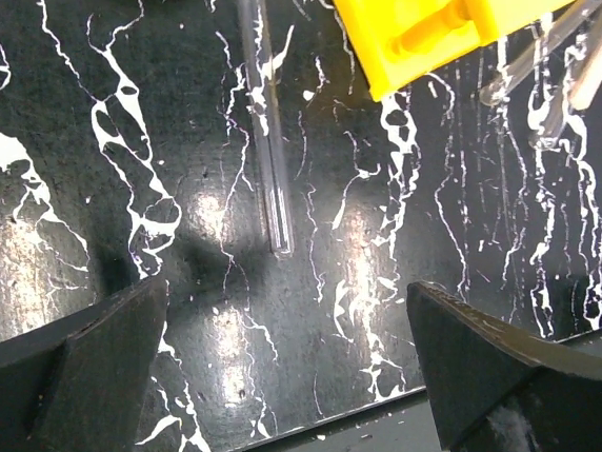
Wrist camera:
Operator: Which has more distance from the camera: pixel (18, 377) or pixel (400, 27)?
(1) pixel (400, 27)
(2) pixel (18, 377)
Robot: 1
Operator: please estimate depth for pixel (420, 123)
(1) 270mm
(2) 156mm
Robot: 1
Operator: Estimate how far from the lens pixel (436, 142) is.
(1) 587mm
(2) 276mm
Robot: 2
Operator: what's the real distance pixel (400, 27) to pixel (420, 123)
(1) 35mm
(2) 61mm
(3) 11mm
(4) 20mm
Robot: 2
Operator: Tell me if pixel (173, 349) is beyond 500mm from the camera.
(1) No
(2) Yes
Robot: 1
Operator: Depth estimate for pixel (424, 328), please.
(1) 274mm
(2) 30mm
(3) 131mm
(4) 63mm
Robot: 3
